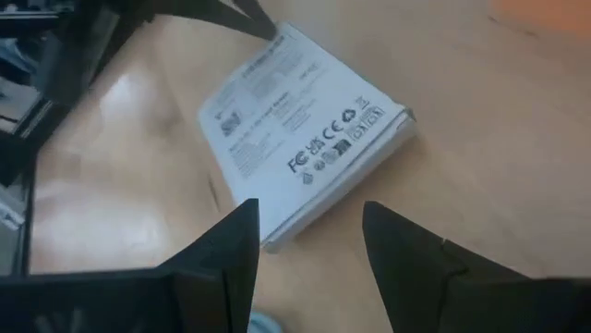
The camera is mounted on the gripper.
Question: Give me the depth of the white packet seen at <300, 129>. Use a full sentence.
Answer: Relative to the camera, the white packet seen at <300, 129> sits at a depth of 14.8 cm.

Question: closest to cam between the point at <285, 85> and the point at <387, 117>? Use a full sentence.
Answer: Of the two, the point at <285, 85> and the point at <387, 117>, the one nearest the camera is the point at <387, 117>.

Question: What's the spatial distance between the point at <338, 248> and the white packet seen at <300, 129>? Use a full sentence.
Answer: The Euclidean distance from the point at <338, 248> to the white packet seen at <300, 129> measures 5.8 cm.

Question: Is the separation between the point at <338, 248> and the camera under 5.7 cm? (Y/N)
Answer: N

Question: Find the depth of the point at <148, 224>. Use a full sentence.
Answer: In camera coordinates, the point at <148, 224> has a depth of 21.2 cm.

